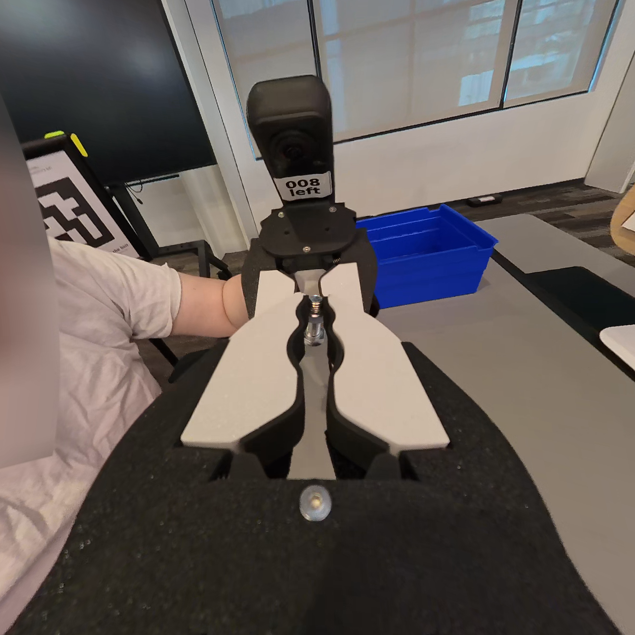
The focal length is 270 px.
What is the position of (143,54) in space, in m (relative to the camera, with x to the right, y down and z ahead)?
(-0.760, -1.147, 1.160)

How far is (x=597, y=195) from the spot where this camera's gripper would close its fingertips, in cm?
356.8

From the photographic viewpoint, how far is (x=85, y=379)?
312 mm

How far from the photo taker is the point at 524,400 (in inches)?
12.48

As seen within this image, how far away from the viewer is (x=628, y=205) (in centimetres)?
30.9

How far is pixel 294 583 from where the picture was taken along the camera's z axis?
0.040 m

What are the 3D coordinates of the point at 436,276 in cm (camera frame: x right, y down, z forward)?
(20.2, -7.0, 45.2)

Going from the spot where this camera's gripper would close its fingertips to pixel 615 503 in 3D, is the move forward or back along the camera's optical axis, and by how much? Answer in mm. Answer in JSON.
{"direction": "forward", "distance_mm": 90}

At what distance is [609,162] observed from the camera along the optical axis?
7.885ft

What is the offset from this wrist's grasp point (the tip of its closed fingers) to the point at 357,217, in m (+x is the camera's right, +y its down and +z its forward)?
(0.433, -1.063, 2.724)

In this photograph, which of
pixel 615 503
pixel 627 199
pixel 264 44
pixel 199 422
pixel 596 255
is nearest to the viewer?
pixel 199 422

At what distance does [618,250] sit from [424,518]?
8.445ft

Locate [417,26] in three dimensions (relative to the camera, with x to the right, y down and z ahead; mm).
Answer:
(775, -2261, 2071)

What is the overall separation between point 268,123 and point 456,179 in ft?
10.373

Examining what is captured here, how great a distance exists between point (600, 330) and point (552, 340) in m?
0.067

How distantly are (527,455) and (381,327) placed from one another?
290 mm

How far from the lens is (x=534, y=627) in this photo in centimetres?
3.7

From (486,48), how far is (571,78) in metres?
0.800

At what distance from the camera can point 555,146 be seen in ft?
8.153

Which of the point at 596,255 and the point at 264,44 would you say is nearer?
the point at 596,255

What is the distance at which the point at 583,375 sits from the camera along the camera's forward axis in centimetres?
32.7

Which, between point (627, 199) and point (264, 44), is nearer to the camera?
point (627, 199)

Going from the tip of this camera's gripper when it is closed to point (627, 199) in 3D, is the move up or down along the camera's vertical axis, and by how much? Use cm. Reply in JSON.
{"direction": "up", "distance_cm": 12.8}

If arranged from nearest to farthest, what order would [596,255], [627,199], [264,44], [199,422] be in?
[199,422], [627,199], [596,255], [264,44]

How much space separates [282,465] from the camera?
0.304 m

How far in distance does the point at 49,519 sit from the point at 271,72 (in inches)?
117.52

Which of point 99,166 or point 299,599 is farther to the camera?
point 99,166
